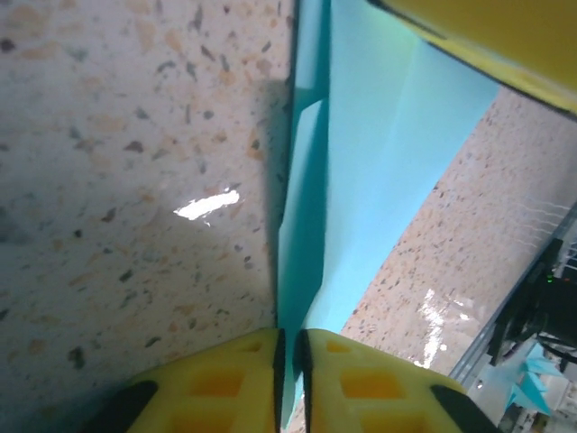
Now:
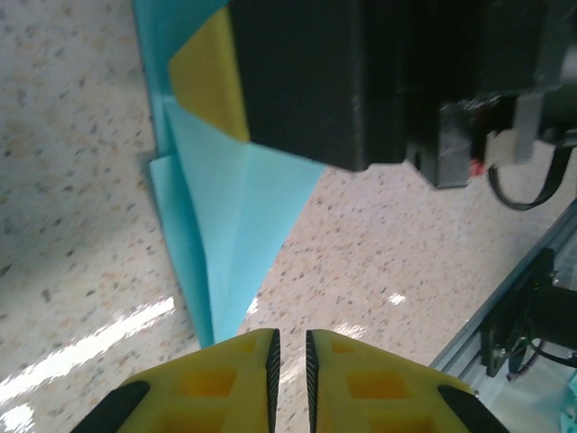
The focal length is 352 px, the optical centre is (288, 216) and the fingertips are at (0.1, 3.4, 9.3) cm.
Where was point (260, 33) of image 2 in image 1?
out of view
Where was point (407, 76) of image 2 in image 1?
out of view
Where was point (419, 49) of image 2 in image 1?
out of view
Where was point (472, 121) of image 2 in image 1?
out of view
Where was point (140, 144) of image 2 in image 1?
[266, 68]
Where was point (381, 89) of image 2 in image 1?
out of view
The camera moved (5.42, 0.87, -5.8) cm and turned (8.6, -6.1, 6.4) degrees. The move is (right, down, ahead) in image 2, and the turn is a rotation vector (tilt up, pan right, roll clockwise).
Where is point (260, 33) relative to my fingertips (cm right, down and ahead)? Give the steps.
Same point in image 1: out of view, so can't triangulate
Depth ≈ 8.8 cm
Right of the camera = (x - centre x) · depth / focal length = (260 - 288) · 8.8 / 352 = -0.7 cm
Down from the camera = (y - centre y) · depth / focal length = (33 - 216) · 8.8 / 352 = -4.6 cm
From the fingertips = (right, down, depth) - fingertips = (-0.7, -4.6, 8.8) - (0.1, 3.4, 9.3) = (-0.8, -8.0, -0.5) cm
Is that point where the fingertips would close? no
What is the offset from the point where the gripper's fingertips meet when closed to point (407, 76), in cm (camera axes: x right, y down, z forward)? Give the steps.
Same point in image 1: out of view, so can't triangulate
Depth ≈ 9.6 cm
Right of the camera = (x - centre x) · depth / focal length = (407 - 288) · 9.6 / 352 = 3.2 cm
Down from the camera = (y - centre y) · depth / focal length = (76 - 216) · 9.6 / 352 = -3.8 cm
From the fingertips = (right, down, depth) - fingertips = (3.2, -3.8, 9.6) - (0.1, 3.4, 9.3) = (3.1, -7.2, 0.3) cm
Is that point where the fingertips would close? no
